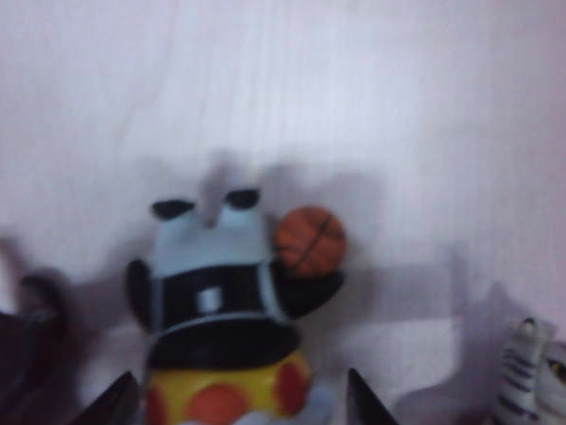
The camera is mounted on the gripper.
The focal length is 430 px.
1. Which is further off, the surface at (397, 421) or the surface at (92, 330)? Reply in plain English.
Comparing the surface at (92, 330) and the surface at (397, 421), the more distant object is the surface at (92, 330).
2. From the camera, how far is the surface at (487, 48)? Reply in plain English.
Along the camera's viewing axis, the surface at (487, 48) is 10.7 centimetres out.
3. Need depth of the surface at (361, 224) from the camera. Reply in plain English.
Looking through the camera, the surface at (361, 224) is about 10.7 centimetres away.
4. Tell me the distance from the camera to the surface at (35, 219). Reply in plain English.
The surface at (35, 219) appears at a camera distance of 10.2 centimetres.
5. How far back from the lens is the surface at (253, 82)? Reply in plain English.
In camera coordinates, the surface at (253, 82) has a depth of 10.4 centimetres.
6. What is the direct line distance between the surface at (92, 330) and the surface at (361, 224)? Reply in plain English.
The direct distance between the surface at (92, 330) and the surface at (361, 224) works out to 6.9 centimetres.
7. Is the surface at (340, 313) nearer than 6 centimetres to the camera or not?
no
